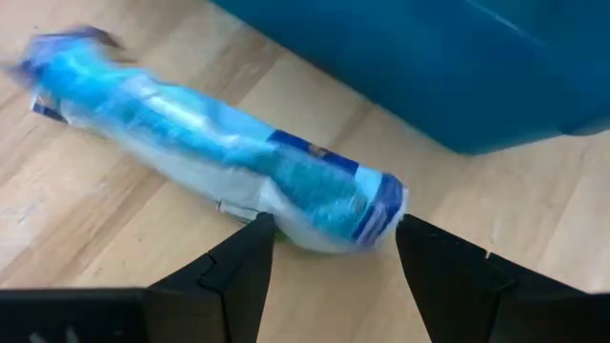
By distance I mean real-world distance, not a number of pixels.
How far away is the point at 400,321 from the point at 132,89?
0.125 m

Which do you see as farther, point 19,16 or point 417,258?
point 19,16

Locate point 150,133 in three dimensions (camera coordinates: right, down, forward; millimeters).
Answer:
(-53, -13, 103)

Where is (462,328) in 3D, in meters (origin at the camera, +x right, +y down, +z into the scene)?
(0.035, 0.035, 0.069)

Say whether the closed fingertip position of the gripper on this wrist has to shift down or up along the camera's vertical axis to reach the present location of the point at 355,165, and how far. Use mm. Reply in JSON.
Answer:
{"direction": "up", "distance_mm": 21}

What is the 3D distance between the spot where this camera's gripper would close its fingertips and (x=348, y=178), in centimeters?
1.8

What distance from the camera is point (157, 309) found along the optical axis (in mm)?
37

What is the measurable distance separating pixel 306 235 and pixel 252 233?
2.4cm

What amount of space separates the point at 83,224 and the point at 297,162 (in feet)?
0.269

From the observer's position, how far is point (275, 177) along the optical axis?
101 millimetres

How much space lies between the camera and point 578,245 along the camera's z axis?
0.124 m

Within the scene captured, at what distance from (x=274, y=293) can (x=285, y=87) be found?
0.273ft

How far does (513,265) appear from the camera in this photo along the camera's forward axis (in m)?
0.068

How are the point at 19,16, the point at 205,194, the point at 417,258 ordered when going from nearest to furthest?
the point at 417,258, the point at 205,194, the point at 19,16

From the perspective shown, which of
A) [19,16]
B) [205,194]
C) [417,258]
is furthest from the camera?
[19,16]

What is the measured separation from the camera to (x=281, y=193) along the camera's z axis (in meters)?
0.101

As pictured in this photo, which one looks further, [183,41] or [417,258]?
[183,41]

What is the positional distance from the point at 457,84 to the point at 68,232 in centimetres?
14.2

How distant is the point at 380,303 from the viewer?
112 millimetres

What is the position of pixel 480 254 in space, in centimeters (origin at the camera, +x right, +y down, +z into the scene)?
(4.2, 2.0, 7.3)

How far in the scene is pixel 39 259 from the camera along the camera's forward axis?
10.6 centimetres

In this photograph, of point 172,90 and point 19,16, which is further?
point 19,16

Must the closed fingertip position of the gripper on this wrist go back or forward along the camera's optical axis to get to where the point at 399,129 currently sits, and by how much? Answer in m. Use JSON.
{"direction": "forward", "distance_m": 0.022}

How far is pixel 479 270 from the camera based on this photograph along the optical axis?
0.215ft

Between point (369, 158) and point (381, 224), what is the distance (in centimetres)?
3.3

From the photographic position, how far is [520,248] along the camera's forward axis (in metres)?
0.122

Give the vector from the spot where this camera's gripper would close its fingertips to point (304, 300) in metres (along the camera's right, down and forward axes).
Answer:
(-0.011, 0.028, 0.001)
